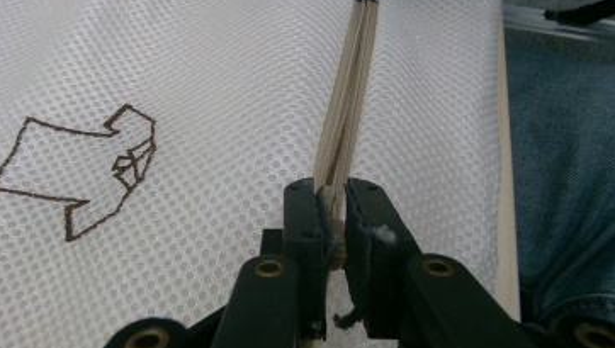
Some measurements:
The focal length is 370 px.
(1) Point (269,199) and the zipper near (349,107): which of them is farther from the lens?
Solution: The zipper near (349,107) is deeper.
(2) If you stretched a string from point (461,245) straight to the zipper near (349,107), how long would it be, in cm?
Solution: Best guess: 7.1 centimetres.
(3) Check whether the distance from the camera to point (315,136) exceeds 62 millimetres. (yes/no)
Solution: Yes
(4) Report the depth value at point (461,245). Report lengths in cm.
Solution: That's 13.7 centimetres.
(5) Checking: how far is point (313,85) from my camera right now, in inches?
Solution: Maybe 6.6 inches.
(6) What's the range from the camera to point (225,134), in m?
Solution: Maybe 0.158 metres.
